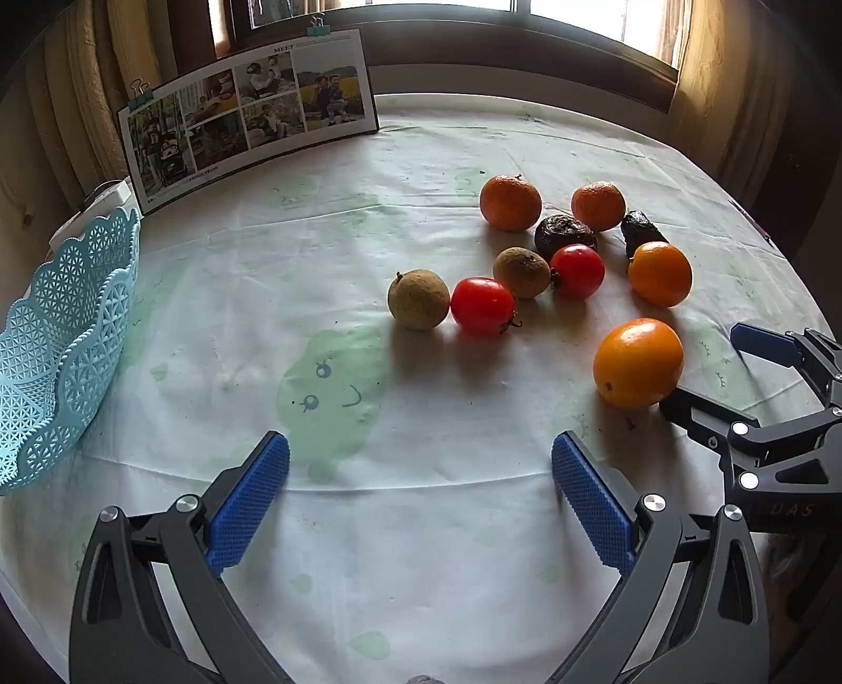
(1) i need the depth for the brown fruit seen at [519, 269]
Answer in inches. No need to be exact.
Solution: Roughly 6in.
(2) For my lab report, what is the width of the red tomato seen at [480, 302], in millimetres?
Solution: Roughly 27mm.
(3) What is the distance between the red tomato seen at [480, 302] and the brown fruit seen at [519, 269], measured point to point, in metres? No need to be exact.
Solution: Roughly 0.03m.
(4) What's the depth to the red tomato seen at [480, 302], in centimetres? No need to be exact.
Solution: Roughly 13cm.
